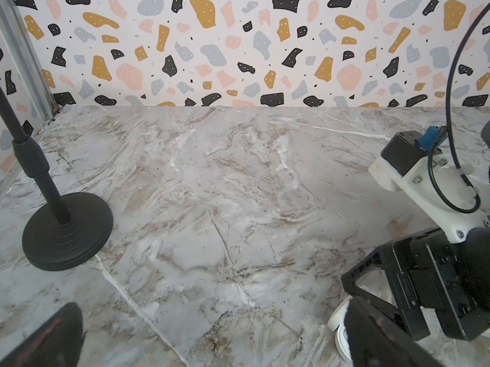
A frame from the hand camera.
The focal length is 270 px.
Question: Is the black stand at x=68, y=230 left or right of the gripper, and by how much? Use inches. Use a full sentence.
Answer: The side-to-side move that centers the gripper on the black stand at x=68, y=230 is 7.5 in left.

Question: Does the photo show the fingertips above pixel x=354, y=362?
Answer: Yes.

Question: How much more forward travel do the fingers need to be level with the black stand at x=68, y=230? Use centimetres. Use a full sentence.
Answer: The forward offset of the black stand at x=68, y=230 from the gripper's fingertips along the tool axis is 22.4 cm.

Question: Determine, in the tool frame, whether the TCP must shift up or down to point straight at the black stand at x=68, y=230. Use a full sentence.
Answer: In the gripper's own frame, the vertical direction toward the black stand at x=68, y=230 is down.

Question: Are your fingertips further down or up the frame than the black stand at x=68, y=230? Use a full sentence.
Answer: In the frame, the fingertips appear further down.

